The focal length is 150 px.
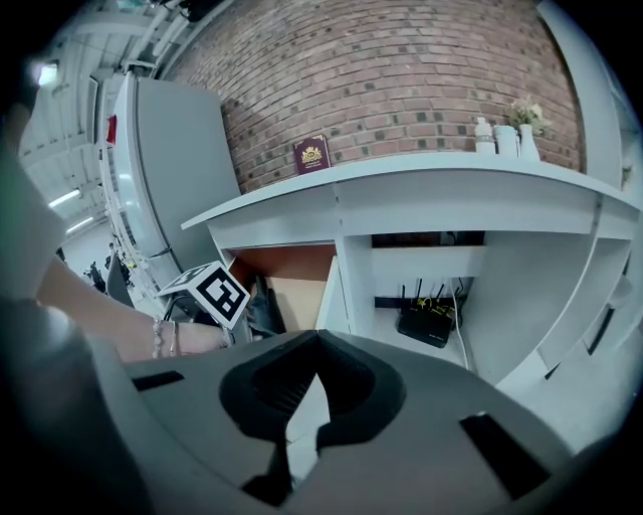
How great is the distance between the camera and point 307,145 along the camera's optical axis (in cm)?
58.8

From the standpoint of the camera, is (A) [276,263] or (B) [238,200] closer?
(B) [238,200]

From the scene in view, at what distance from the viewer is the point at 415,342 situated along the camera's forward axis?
62.5cm

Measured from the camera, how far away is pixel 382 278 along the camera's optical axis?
0.77 metres

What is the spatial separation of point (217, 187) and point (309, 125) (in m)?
0.55

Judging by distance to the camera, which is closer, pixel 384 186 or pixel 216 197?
pixel 384 186

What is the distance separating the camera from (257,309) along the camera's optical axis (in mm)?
289

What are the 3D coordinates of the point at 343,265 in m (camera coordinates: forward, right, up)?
(0.238, 0.034, -0.014)

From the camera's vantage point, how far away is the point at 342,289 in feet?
0.85

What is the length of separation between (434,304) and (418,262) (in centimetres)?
34.8

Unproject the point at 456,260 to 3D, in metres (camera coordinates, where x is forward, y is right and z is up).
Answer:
(0.528, 0.581, -0.017)

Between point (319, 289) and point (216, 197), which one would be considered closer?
point (319, 289)

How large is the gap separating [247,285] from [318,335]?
1.216 feet

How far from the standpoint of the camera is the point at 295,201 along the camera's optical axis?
209 mm

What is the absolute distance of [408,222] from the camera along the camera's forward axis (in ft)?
0.57

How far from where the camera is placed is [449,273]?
564 millimetres

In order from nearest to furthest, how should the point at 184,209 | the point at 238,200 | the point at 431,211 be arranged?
the point at 431,211, the point at 238,200, the point at 184,209

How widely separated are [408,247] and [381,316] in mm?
444

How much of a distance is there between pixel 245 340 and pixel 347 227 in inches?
7.74

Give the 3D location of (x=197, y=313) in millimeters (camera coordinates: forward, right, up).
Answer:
(154, -156, -72)

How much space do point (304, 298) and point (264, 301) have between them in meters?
0.09

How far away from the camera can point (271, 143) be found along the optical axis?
673 millimetres

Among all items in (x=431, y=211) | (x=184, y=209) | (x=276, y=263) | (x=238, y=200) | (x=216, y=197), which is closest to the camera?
(x=431, y=211)
